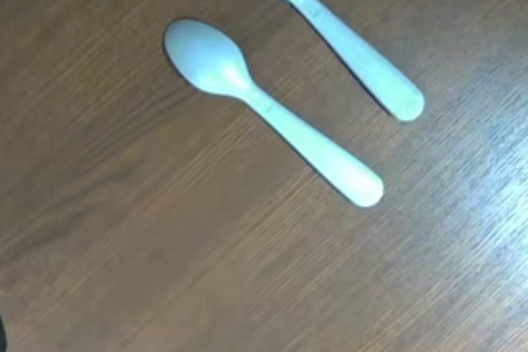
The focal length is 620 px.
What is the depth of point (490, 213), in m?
0.39
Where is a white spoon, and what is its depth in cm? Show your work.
Location: (205, 54)
Edges: (168, 28), (379, 196)
Apparent span = √((379 − 168)² + (196 − 28)²) = 270 px
Actual span ≈ 16.0 cm
Distance from the camera = focal length × actual span ÷ apparent span = 620 × 16.0 ÷ 270 = 36.7 cm
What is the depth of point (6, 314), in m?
0.36
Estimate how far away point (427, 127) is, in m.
0.38
